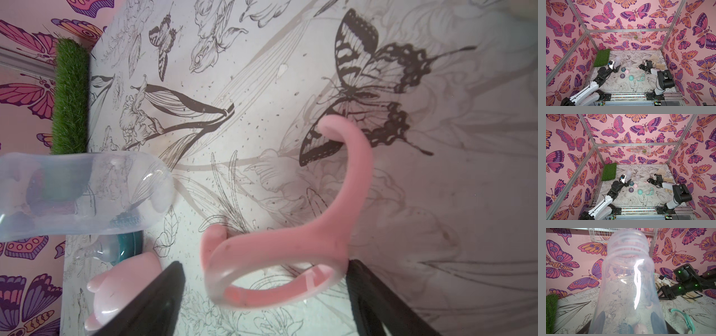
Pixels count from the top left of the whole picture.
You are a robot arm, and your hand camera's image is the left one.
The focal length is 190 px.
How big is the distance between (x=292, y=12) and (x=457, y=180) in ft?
0.457

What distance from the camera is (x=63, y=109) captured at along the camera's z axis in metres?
0.419

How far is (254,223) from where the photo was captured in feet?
0.479

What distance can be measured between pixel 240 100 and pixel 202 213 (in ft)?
0.345

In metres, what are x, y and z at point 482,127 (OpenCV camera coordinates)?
(0.092, -0.015, 0.079)

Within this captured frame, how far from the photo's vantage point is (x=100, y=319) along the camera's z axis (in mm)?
194

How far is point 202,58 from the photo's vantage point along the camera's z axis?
7.85 inches

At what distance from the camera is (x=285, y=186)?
133 millimetres

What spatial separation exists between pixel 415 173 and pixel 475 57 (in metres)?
0.052

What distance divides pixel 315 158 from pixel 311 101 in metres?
0.035

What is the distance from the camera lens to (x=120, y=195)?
170 mm

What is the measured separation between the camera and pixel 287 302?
114 millimetres

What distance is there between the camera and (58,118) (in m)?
0.420

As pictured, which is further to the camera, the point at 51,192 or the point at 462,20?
the point at 51,192

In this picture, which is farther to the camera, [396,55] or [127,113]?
[127,113]

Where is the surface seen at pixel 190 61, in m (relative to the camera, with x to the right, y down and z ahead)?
(-0.083, -0.108, 0.212)

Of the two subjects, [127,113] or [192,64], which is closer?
[192,64]
